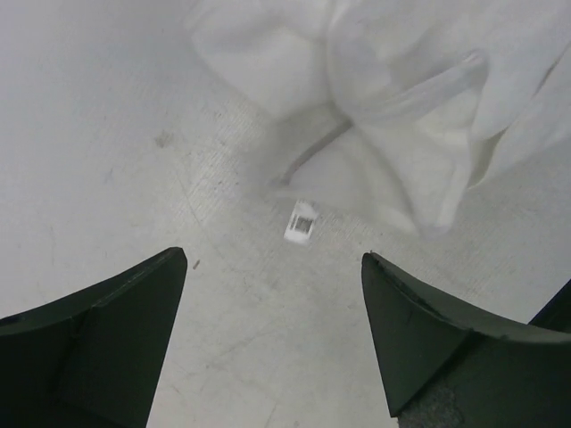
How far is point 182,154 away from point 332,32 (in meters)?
0.178

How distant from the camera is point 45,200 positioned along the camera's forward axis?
344 millimetres

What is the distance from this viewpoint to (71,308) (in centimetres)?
8.3

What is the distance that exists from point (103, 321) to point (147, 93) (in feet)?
0.949

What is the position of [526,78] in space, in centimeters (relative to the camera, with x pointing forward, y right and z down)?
(31.7, 22.3, -12.8)

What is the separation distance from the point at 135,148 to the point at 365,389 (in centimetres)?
36.8

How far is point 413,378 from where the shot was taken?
0.290 feet

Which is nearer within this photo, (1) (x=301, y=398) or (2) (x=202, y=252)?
(2) (x=202, y=252)

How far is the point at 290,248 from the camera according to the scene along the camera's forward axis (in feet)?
1.200

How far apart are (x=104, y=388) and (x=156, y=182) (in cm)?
28.3

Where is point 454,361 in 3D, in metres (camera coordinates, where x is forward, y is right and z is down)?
(0.067, 0.033, 0.028)

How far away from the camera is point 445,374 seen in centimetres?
7.1

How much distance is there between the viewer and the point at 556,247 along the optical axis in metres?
0.376

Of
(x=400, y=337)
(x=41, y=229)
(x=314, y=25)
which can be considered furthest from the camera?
(x=41, y=229)

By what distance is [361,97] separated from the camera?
0.321 meters

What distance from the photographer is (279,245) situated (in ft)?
1.196

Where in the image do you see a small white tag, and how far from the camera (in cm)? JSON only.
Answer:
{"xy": [302, 222], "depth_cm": 35.9}

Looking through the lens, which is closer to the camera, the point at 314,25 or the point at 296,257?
the point at 314,25
